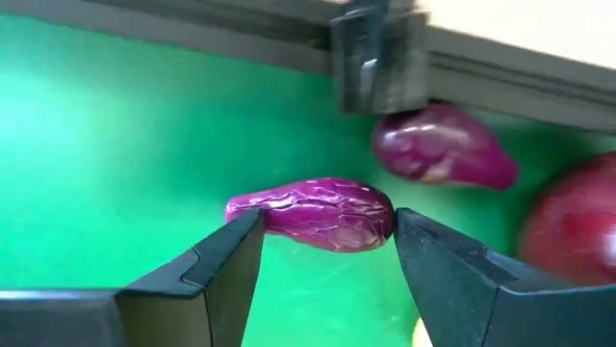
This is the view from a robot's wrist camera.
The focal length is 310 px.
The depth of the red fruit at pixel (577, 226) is 10 centimetres.
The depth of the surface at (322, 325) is 15 centimetres.
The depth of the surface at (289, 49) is 10 centimetres.
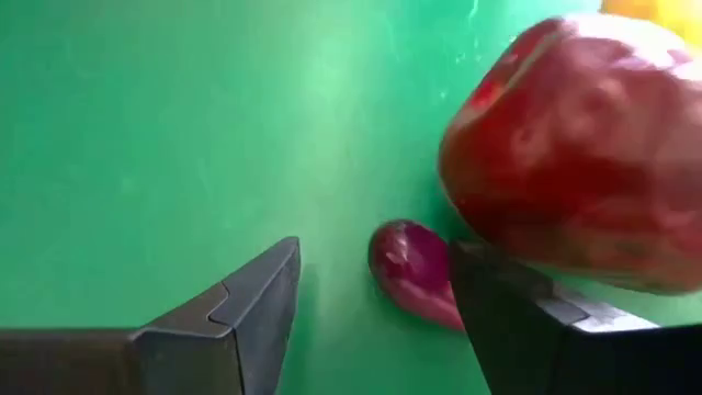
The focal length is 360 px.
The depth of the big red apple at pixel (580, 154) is 8 centimetres.
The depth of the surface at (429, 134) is 15 centimetres.
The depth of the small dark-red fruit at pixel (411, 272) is 12 centimetres.
